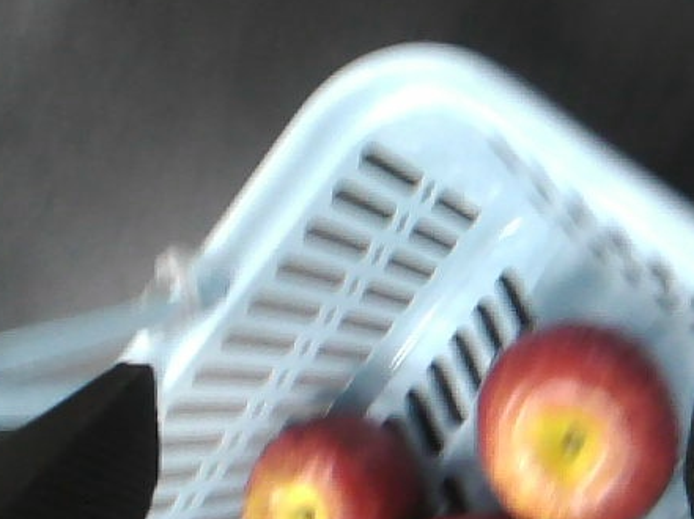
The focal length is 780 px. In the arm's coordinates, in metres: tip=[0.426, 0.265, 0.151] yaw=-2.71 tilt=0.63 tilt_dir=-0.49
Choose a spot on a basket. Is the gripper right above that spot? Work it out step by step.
Basket: pixel (428, 216)
Where the gripper would land: (627, 369)
Offset right in the image ≈ -0.073 m
Offset up in the image ≈ 0.058 m
Image right, in the arm's axes = (cos(yaw), sin(yaw)) = (cos(-2.71), sin(-2.71)) = (-0.908, -0.418)
Image up, in the arm's axes = (-sin(yaw), cos(yaw)) = (0.418, -0.908)
Move = offset right * image right + offset up * image up = -0.073 * (-0.908, -0.418) + 0.058 * (0.418, -0.908) = (0.091, -0.022) m
Goal = tip + move = (0.426, 0.265) + (0.091, -0.022) = (0.517, 0.243) m
Distance to move = sqrt(0.091^2 + (-0.022)^2) = 0.094 m
Lined up (within 0.02 m)? 0.094 >= 0.02, so no
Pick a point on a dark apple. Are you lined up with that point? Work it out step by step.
Dark apple: pixel (576, 419)
Where the gripper would land: (627, 369)
Offset right in the image ≈ -0.018 m
Offset up in the image ≈ -0.018 m
Image right, in the arm's axes = (cos(yaw), sin(yaw)) = (cos(-2.71), sin(-2.71)) = (-0.908, -0.418)
Image up, in the arm's axes = (-sin(yaw), cos(yaw)) = (0.418, -0.908)
Move = offset right * image right + offset up * image up = -0.018 * (-0.908, -0.418) + (-0.018) * (0.418, -0.908) = (0.009, 0.024) m
Goal = tip + move = (0.426, 0.265) + (0.009, 0.024) = (0.435, 0.289) m
Distance to move = sqrt(0.009^2 + 0.024^2) = 0.026 m
Lined up (within 0.02 m)? 0.026 >= 0.02, so no
